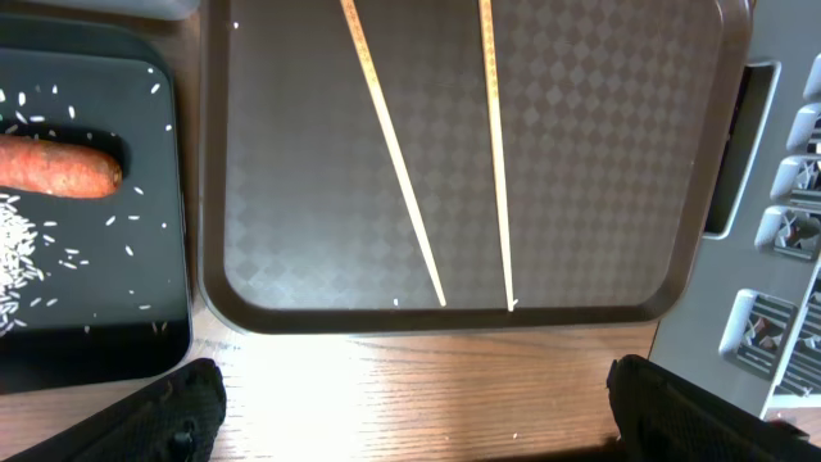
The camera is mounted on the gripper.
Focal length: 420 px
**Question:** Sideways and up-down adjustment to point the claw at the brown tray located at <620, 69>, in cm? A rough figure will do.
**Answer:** right 16 cm, then up 4 cm

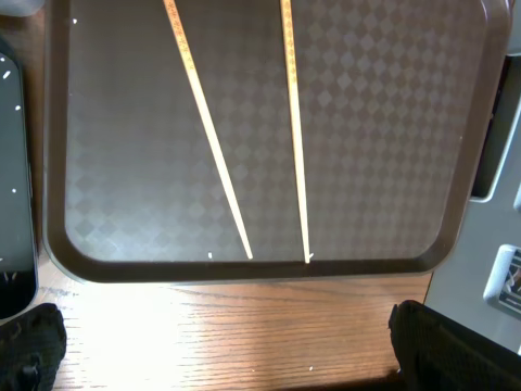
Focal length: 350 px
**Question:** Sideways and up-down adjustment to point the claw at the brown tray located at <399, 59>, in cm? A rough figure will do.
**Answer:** right 16 cm, then up 4 cm

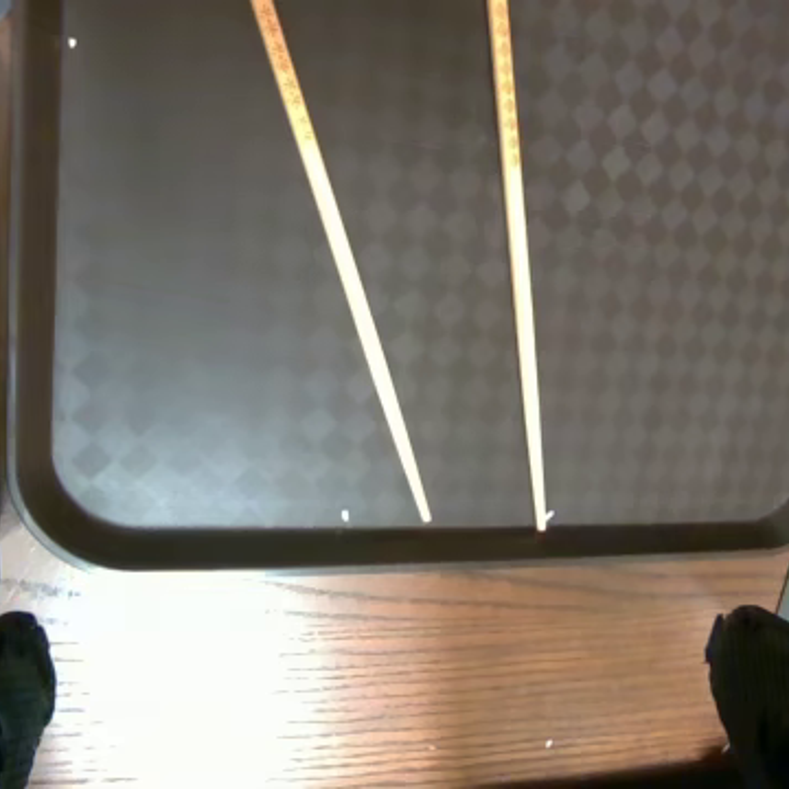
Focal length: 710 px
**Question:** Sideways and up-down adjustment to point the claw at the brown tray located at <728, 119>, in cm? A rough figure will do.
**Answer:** right 16 cm, then up 4 cm

